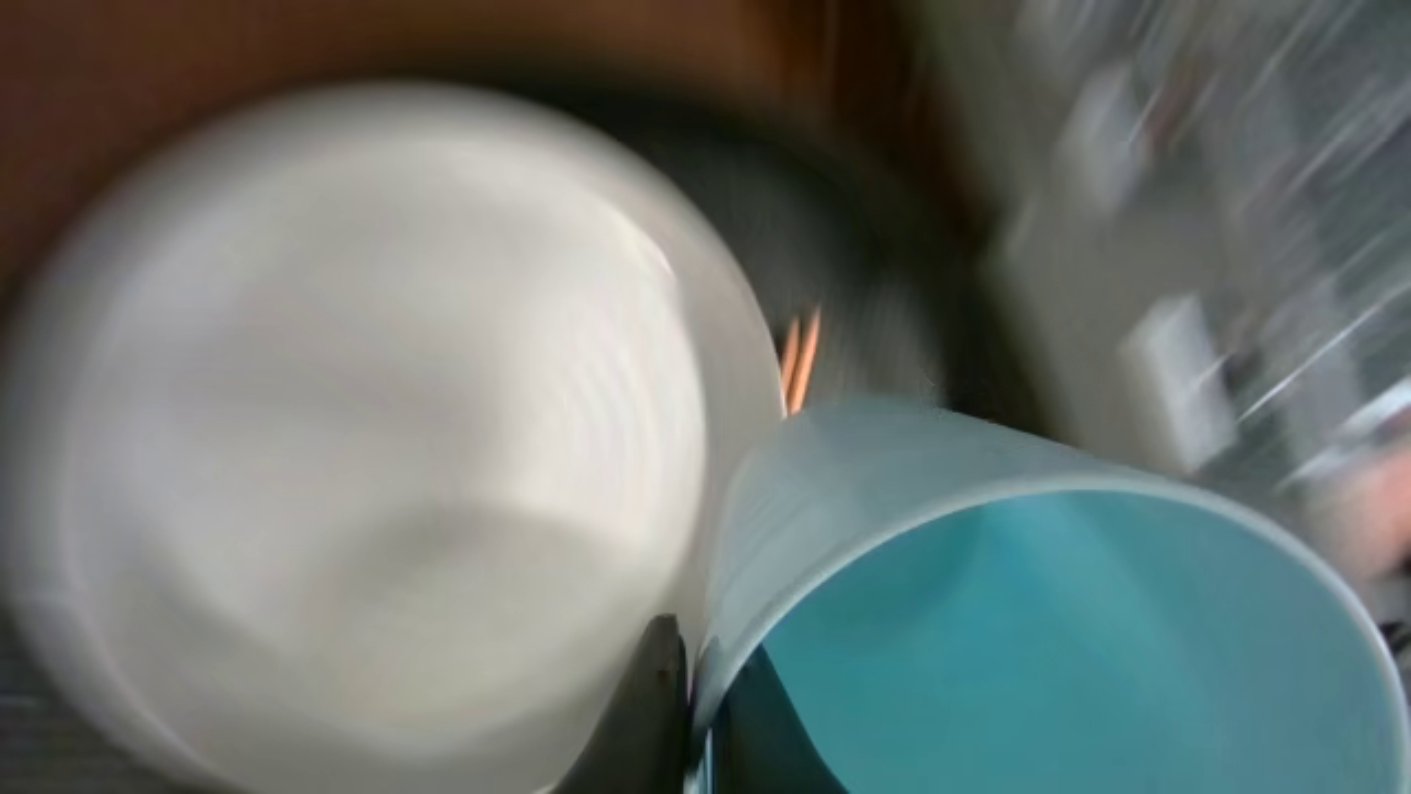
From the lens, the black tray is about 24.7 centimetres away.
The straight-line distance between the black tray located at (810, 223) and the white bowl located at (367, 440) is 15.6 centimetres.
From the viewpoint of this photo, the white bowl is 19.6 centimetres away.
